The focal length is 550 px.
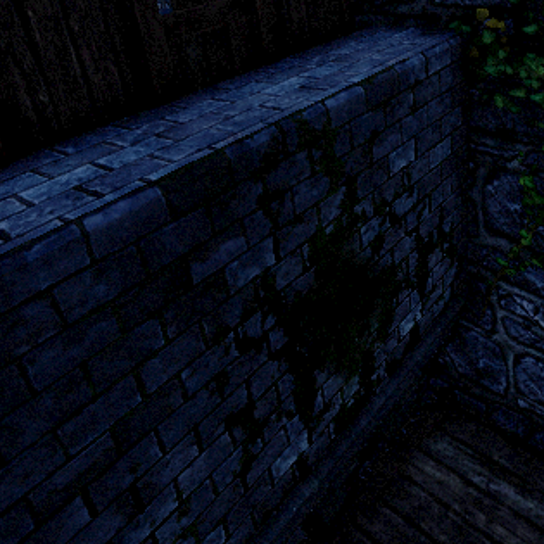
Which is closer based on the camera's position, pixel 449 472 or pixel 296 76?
pixel 296 76

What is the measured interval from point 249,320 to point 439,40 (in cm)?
250

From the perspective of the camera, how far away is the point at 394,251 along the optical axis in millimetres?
4058

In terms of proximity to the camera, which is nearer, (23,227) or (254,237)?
(23,227)

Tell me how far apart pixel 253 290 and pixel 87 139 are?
3.91 feet

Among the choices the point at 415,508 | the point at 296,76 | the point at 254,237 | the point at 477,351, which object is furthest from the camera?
the point at 477,351

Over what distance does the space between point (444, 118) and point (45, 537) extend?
11.5ft

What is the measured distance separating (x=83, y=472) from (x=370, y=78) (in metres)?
2.55

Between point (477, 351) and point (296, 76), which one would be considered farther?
point (477, 351)

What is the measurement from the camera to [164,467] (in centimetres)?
294

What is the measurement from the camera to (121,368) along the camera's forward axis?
2.54 m

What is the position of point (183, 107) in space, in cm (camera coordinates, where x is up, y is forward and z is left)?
(98, 322, 51)

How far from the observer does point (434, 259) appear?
463 centimetres

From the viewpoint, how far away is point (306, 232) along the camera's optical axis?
3.20 m

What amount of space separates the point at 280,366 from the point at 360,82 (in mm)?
1783

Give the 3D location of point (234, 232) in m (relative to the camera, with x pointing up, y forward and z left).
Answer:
(0.22, 2.77, 0.18)

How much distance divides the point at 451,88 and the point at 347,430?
2.71 metres

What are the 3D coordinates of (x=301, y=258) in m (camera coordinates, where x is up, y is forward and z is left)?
(0.10, 3.24, -0.18)

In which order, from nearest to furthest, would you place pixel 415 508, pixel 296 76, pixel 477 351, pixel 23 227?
pixel 23 227
pixel 296 76
pixel 415 508
pixel 477 351

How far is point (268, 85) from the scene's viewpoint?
3391 millimetres

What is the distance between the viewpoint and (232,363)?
10.1 feet

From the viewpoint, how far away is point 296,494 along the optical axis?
13.0ft

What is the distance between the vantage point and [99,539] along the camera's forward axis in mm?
2770
